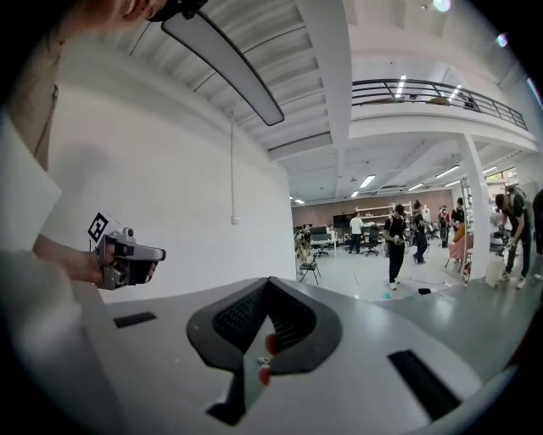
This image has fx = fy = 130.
Operator: Give me the depth of the spot at pixel 273,166.
1) 4.18 meters
2) 2.36 meters
Robot: 2
Operator: between the spot at pixel 282,161 and the spot at pixel 254,141 which is further from camera
1) the spot at pixel 254,141
2) the spot at pixel 282,161
Robot: 2
Operator: Estimate the real-world distance between the spot at pixel 273,166 and the spot at pixel 282,161.
1) 0.76 meters
2) 0.47 meters
Robot: 2
Operator: Can you estimate how far the spot at pixel 271,239 is from the spot at pixel 253,124?
1) 1.70 meters
2) 3.57 meters
Robot: 1
Operator: For this image, determine the depth of the spot at pixel 361,265.
1) 7.00 meters
2) 14.54 meters
3) 3.37 meters
Robot: 3
Operator: Nearer to camera: the spot at pixel 271,239, or the spot at pixel 253,124?
1) the spot at pixel 253,124
2) the spot at pixel 271,239
Robot: 1
Operator: I want to know how far the spot at pixel 254,141 is from the spot at pixel 361,265.
1) 7.48 meters
2) 4.34 meters
Robot: 2
Operator: If I'm looking through this camera, how far away is the spot at pixel 278,139?
1) 1.08 meters
2) 3.40 meters
3) 0.61 meters
4) 1.92 meters
Robot: 4
